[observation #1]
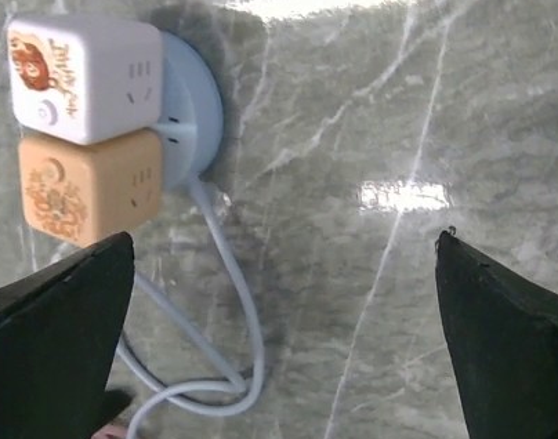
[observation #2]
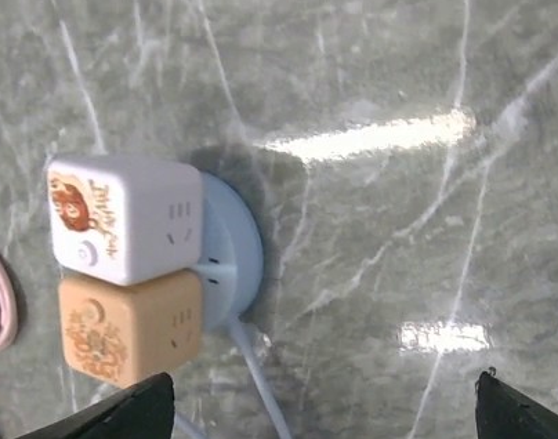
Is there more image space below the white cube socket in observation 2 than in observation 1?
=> no
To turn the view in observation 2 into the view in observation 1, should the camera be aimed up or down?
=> down
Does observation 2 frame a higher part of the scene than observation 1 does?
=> yes
